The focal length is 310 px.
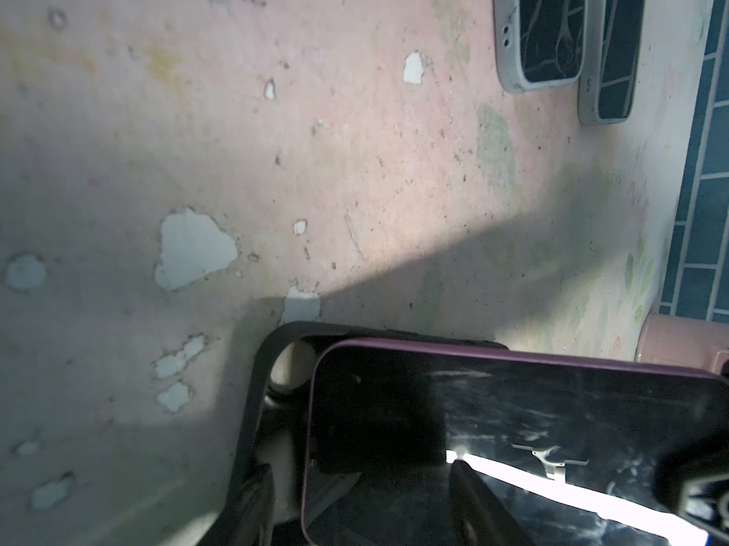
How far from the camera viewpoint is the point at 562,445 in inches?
4.03

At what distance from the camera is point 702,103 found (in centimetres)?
47.7

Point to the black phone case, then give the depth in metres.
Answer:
[257,406], 0.087 metres

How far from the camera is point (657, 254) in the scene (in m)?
0.411

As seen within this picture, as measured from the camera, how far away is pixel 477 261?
0.526ft

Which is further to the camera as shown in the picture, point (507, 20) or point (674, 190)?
point (674, 190)

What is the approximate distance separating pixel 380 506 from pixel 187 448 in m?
0.060

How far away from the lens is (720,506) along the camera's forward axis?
0.320 ft

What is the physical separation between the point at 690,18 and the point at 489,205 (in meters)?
0.397

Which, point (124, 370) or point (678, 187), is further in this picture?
point (678, 187)

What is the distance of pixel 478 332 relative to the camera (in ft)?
0.550

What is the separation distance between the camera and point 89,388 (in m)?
0.069

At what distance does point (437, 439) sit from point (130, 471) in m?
0.087

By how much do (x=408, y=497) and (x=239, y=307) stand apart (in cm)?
7.8

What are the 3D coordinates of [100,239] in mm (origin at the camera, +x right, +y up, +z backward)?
(-60, 7, -69)

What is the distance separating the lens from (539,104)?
0.181 metres

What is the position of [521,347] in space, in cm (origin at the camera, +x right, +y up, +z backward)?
(10.4, -4.7, -20.2)
